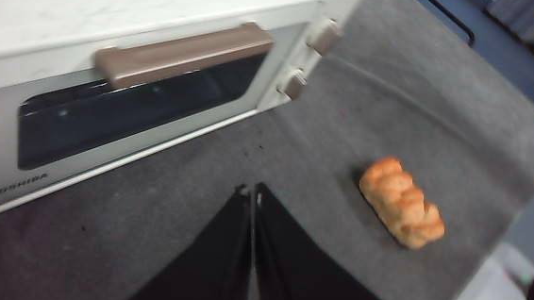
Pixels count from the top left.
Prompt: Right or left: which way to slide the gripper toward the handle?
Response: left

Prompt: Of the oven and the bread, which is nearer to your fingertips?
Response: the oven

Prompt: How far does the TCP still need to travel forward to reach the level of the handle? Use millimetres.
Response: about 171 millimetres

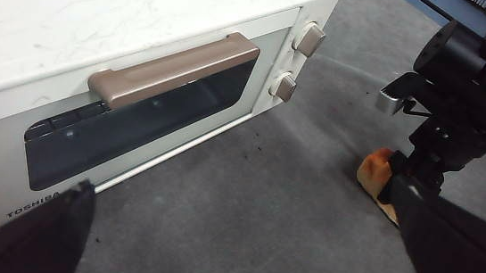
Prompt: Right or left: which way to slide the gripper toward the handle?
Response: left

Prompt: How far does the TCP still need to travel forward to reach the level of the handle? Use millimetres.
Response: about 168 millimetres

